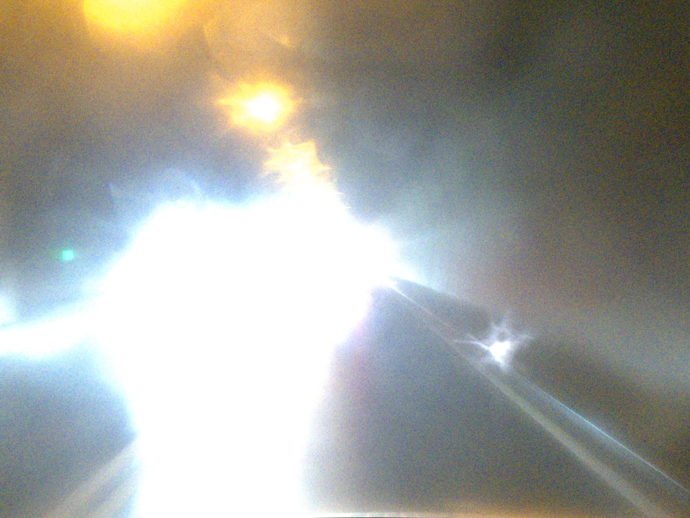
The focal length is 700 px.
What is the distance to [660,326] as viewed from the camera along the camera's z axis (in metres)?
7.74

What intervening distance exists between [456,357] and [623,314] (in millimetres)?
2616

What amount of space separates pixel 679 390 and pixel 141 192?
3151 centimetres

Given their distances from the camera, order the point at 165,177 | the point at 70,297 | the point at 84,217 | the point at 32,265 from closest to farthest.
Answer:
the point at 32,265
the point at 70,297
the point at 84,217
the point at 165,177

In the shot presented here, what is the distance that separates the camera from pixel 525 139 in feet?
43.4

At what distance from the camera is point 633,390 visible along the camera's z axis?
732 cm

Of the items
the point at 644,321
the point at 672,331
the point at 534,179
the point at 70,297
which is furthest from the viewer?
the point at 70,297

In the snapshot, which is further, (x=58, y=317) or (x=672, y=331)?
(x=58, y=317)

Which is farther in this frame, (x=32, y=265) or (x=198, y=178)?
(x=198, y=178)

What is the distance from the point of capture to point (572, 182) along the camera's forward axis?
36.7 feet

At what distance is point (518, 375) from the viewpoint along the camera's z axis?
870 centimetres

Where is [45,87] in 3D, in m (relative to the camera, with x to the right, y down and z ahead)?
(-5.97, -3.25, 14.05)

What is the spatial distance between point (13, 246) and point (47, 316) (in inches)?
70.1

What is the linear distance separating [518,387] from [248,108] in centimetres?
1202

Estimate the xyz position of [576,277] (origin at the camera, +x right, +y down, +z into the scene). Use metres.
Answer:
(3.64, 0.27, 10.84)

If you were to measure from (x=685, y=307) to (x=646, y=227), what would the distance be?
152 cm

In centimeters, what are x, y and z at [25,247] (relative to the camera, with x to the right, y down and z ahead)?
(-673, -23, 1491)

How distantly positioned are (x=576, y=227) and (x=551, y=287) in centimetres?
123

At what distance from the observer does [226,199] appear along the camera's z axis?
35938 millimetres

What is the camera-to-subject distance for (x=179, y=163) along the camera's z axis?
35468 mm

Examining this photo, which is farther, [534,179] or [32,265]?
[32,265]

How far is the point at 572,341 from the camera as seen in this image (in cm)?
1031

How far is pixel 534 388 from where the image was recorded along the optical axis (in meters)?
7.94
